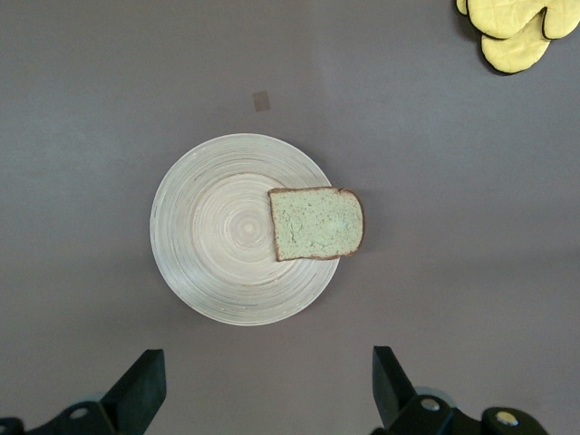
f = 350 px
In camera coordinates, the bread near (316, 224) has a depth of fifty-three centimetres.
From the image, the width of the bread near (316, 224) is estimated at fourteen centimetres.
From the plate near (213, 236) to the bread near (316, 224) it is seventeen centimetres.
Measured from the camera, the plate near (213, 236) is fifty-eight centimetres away.
